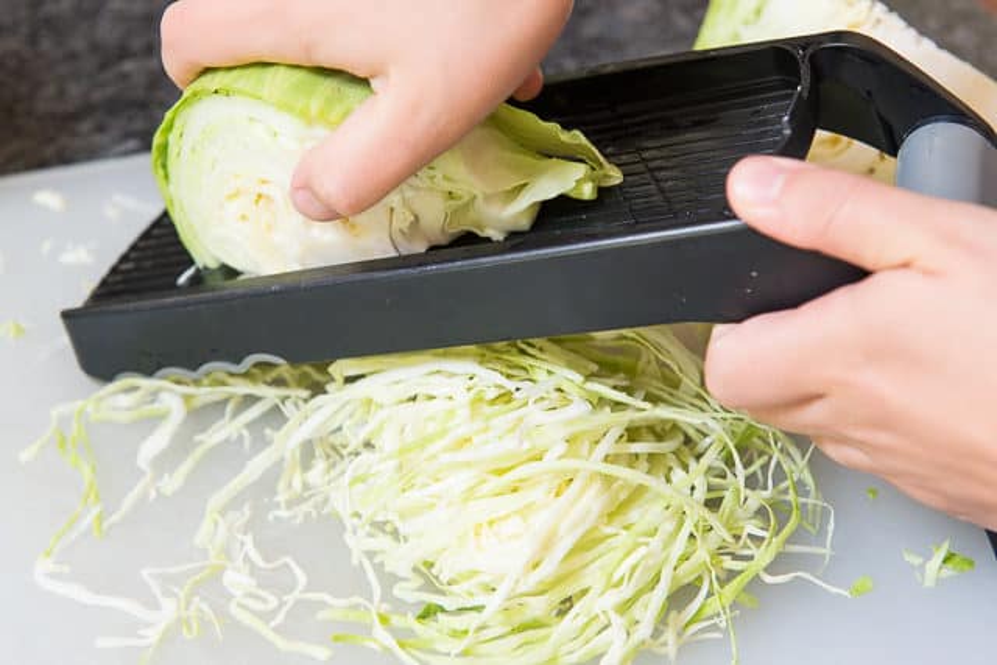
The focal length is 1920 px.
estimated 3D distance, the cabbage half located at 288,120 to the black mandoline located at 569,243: 0.10 metres.
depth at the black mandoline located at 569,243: 0.53 metres.
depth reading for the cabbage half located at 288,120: 0.56 metres.
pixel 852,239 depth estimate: 0.48 metres.
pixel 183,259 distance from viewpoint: 0.63 metres.
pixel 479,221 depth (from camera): 0.57 metres.
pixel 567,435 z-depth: 0.55 metres.
